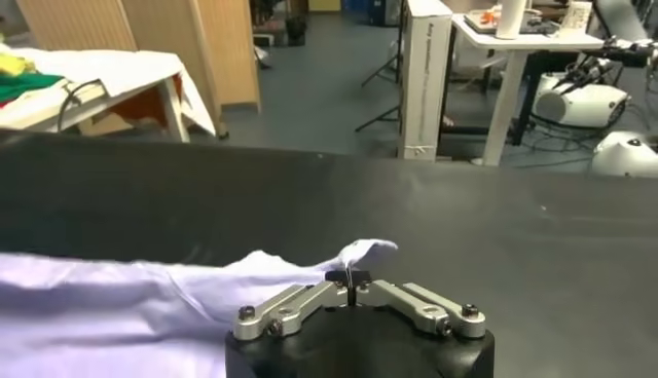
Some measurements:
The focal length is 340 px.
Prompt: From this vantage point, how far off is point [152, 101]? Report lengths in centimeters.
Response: 117.8 cm

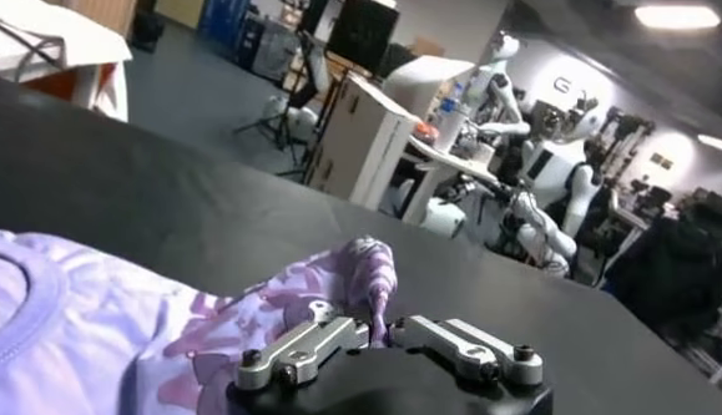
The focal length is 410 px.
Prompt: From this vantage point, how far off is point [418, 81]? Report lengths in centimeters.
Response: 265.4 cm

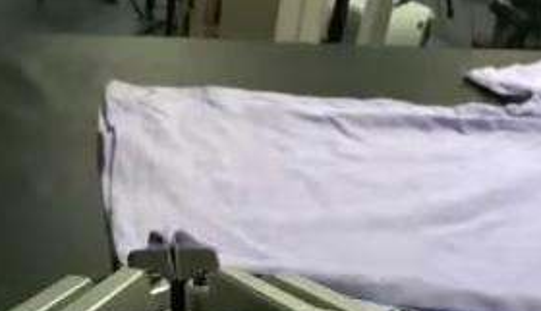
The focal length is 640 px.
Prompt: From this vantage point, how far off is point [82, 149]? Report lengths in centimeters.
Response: 37.3 cm

